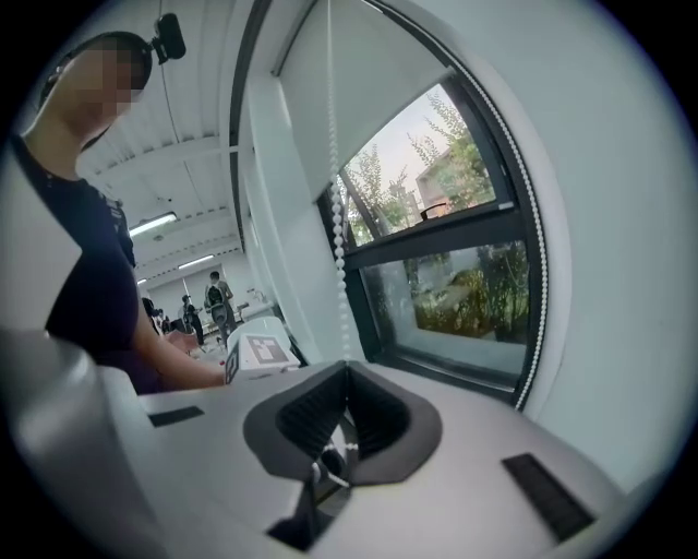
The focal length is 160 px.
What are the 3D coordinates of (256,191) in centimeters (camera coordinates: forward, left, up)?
(137.5, 93.4, 89.5)

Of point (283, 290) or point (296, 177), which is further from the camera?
point (283, 290)

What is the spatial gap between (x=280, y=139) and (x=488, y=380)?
58.11 inches

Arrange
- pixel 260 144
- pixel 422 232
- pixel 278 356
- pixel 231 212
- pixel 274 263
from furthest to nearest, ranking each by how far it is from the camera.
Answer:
1. pixel 231 212
2. pixel 274 263
3. pixel 260 144
4. pixel 422 232
5. pixel 278 356

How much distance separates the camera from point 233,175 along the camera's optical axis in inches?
68.20

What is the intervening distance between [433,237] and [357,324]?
622 millimetres

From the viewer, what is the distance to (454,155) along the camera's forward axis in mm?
424

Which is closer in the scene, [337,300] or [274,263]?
[337,300]

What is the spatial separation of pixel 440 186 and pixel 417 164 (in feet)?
0.419

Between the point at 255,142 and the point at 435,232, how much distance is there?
37.29 inches

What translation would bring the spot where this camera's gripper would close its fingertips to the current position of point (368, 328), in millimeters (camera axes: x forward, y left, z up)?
(823, -103, -213)

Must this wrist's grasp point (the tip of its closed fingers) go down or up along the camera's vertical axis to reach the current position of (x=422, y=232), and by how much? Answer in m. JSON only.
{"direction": "up", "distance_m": 0.201}

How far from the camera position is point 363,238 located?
898 mm

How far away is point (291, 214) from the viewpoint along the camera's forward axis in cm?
71.4

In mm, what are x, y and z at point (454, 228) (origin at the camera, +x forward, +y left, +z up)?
(375, -266, 138)

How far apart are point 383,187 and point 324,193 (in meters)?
0.294

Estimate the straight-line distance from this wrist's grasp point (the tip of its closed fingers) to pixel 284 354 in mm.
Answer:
140

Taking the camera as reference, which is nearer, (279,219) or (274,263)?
(279,219)

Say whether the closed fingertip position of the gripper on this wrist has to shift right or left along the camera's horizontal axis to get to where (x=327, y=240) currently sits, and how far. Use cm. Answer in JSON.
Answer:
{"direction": "left", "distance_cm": 11.2}

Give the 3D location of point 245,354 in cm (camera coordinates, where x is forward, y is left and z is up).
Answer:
(16.4, 12.3, -8.4)

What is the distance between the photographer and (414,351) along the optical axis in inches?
33.81

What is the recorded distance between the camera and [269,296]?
2.721 meters

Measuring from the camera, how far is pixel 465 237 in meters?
0.361

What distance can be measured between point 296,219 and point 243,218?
3.190 metres

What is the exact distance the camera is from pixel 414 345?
0.915 metres

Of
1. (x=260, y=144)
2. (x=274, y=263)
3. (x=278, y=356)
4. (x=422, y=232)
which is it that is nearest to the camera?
(x=278, y=356)

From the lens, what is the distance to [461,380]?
0.544 metres
